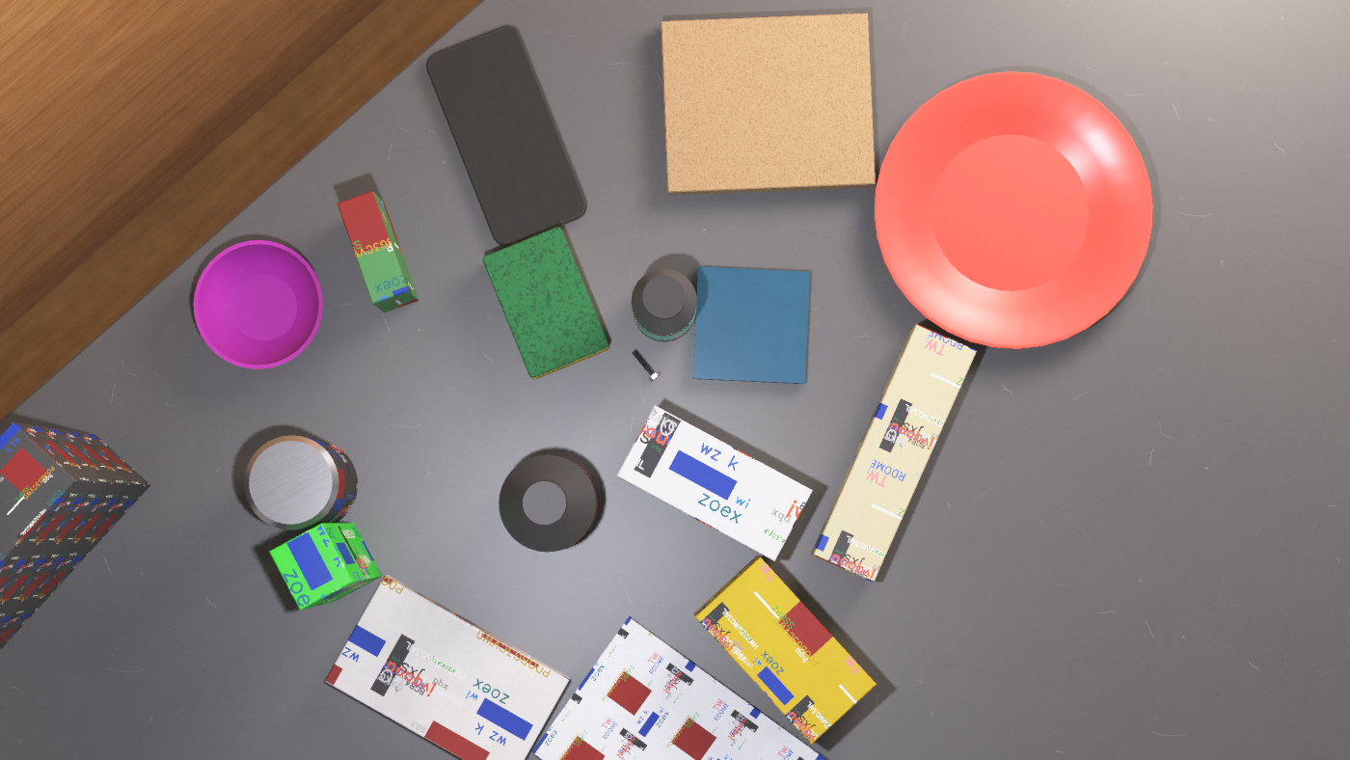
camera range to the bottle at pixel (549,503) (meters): 1.81
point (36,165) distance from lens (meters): 2.24
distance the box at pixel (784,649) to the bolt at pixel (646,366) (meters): 0.24
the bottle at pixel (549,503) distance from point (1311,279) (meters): 0.60
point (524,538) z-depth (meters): 1.85
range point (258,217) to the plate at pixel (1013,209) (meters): 0.56
